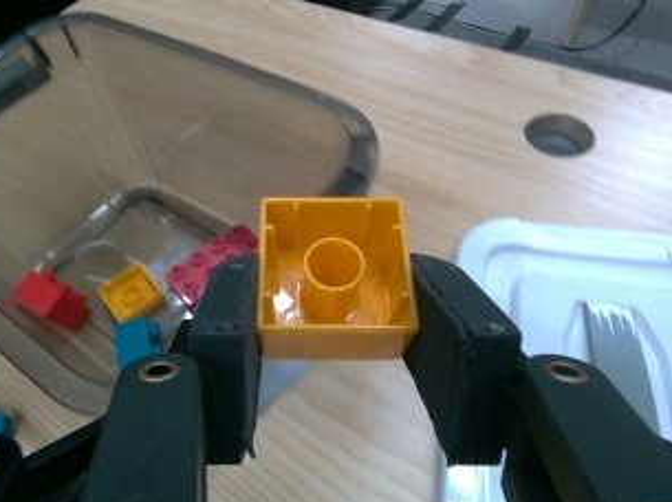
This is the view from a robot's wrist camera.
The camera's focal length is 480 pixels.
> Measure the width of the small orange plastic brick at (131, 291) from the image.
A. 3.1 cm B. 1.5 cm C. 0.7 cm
A
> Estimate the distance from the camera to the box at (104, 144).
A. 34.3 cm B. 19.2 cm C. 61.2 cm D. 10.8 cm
A
